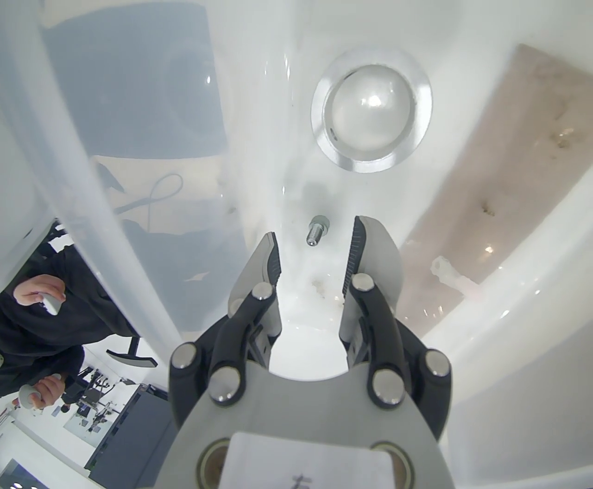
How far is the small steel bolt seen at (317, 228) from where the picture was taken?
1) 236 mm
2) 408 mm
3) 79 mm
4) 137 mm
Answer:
4
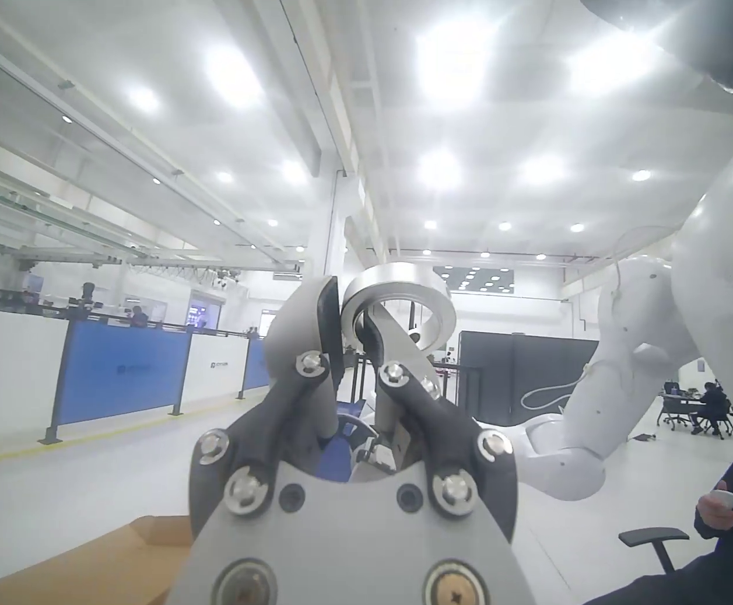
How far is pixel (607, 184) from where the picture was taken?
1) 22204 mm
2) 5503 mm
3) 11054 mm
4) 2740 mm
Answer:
2
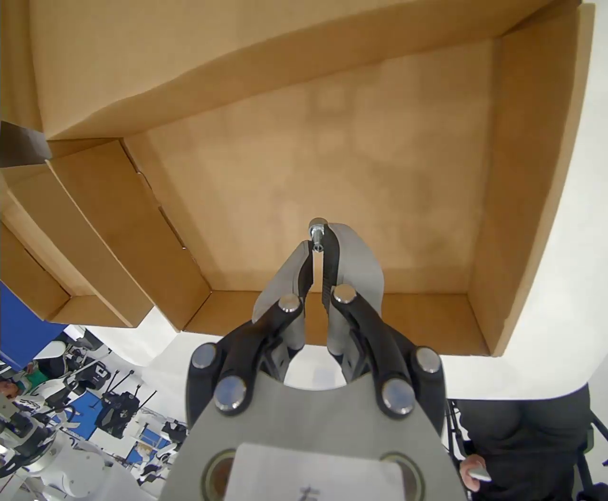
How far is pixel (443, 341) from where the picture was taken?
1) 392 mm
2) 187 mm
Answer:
2
